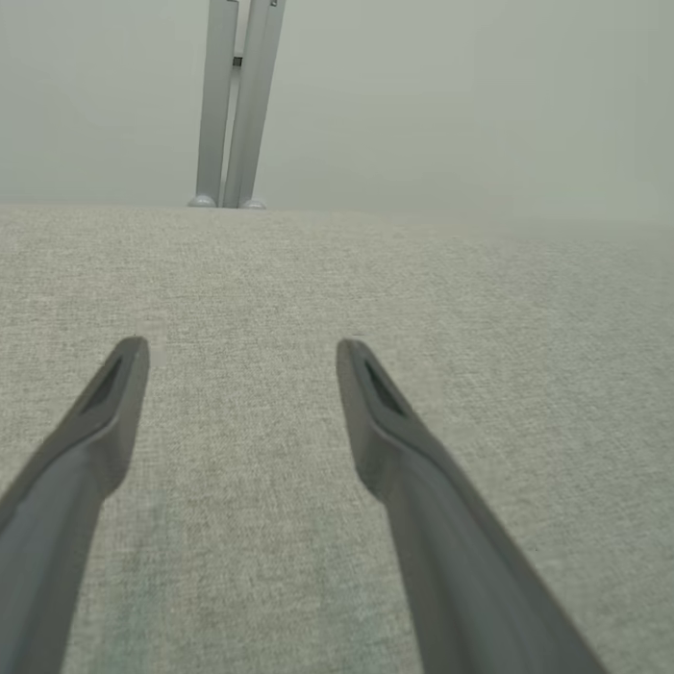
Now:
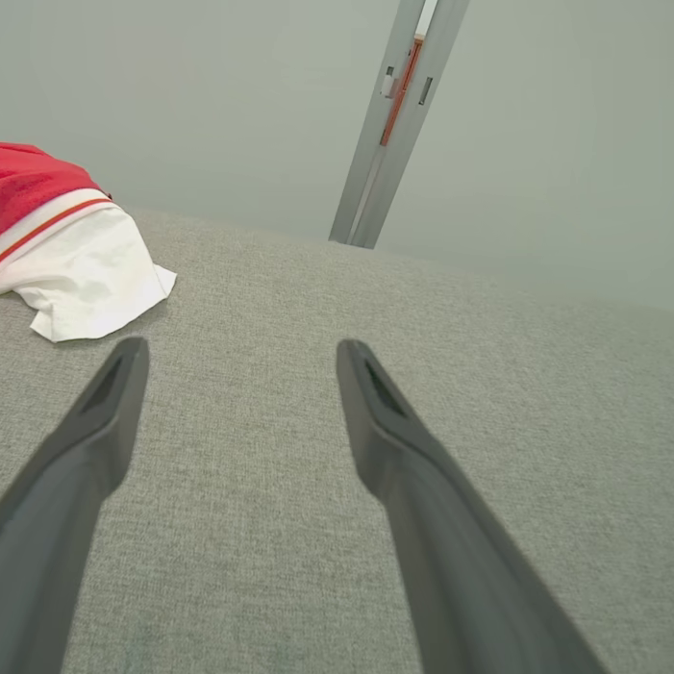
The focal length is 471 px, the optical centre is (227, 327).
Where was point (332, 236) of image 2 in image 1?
[199, 189]
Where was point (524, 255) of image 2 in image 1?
[418, 177]
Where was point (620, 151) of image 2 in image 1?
[507, 40]
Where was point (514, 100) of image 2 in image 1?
out of view
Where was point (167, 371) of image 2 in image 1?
out of view
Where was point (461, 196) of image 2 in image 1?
[341, 118]
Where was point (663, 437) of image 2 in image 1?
out of view
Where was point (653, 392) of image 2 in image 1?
[635, 365]
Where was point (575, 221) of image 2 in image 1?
[467, 130]
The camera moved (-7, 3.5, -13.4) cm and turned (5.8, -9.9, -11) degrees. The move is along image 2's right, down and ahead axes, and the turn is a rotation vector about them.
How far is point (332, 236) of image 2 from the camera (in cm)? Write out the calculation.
Match in image 1: (199, 189)
Lens distortion: small
Corrected for the turn = (199, 189) rotated by (-5.8, 9.9, 11) degrees = (302, 243)
Shift in x = 302 − 332 = -30 px
Pixels from centre = 302 − 227 = 75 px
Depth = (focal length × move right − pixels from centre × move ahead) / shift = (471 × (-7) − 75 × (-13.4)) / (-30) = (-3297 − (-1005)) / (-30) = -2292 / (-30) = 76.4 cm
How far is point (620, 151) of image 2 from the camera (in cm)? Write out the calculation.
Match in image 1: (507, 40)
Lens distortion: too large to triangulate
Estimated depth ≈ 65.9 cm
